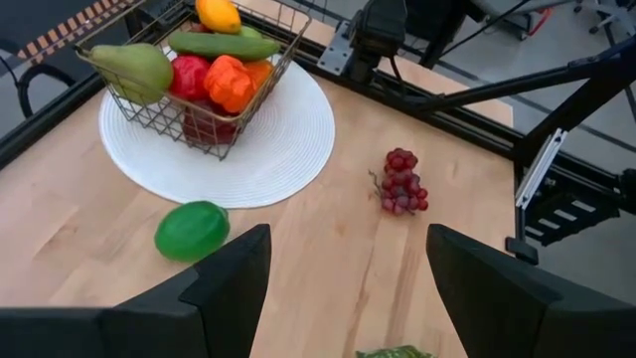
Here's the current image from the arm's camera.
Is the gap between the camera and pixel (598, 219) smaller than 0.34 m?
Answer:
no
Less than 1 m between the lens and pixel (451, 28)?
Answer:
no
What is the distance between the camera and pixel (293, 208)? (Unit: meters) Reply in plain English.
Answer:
I'd say 0.47 m.
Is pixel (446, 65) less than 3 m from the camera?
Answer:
yes
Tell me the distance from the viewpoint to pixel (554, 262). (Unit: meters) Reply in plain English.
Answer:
The depth is 1.53 m.
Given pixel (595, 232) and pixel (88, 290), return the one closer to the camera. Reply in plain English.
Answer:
Should be pixel (88, 290).
